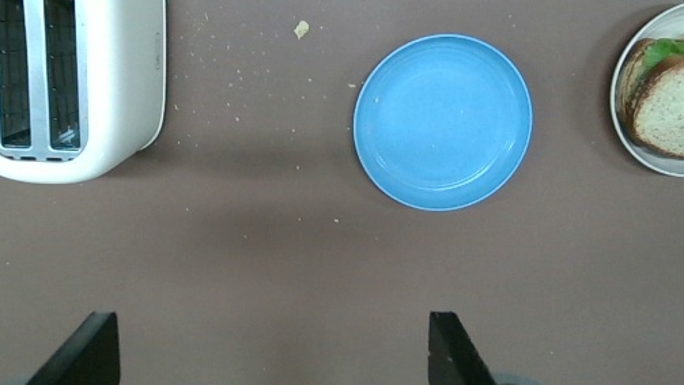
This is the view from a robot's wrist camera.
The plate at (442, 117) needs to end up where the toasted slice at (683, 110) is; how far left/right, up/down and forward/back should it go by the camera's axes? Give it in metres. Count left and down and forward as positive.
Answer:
[-0.245, -0.007, -0.046]
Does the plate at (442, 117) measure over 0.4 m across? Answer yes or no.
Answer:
No
